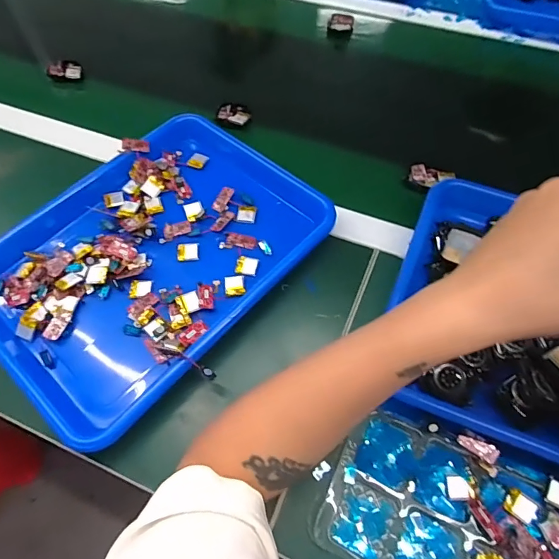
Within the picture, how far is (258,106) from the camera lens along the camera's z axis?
1305 millimetres

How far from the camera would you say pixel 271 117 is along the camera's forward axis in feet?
4.304

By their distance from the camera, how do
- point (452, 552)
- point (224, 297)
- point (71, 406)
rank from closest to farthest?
point (452, 552) → point (71, 406) → point (224, 297)

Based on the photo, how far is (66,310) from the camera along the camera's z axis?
1.332 ft

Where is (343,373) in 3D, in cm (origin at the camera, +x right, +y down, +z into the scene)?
(4.0, 5.9, 27.0)

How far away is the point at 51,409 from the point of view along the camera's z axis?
0.349m

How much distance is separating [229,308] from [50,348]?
0.542 feet

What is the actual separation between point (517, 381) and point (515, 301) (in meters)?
0.164

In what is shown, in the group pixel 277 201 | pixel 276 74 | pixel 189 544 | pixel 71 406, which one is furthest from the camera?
pixel 276 74

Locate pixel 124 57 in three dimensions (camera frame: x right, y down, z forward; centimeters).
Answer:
(-37.2, -53.1, 103.8)

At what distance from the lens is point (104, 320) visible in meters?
0.407

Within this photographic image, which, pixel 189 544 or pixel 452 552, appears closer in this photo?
pixel 189 544

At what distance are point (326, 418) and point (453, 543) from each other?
154mm

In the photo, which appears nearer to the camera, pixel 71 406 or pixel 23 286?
pixel 71 406

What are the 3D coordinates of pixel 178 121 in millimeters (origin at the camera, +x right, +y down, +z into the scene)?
(-118, -183, 502)

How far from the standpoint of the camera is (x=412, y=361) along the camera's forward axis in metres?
0.249

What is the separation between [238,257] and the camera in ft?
1.431

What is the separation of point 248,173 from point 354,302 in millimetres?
190

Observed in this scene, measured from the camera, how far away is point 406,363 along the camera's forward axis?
9.89 inches

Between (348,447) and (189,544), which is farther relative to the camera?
(348,447)

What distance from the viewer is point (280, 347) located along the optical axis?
41.4 centimetres

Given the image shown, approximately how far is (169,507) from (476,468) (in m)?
0.235

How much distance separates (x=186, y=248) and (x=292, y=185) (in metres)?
0.131
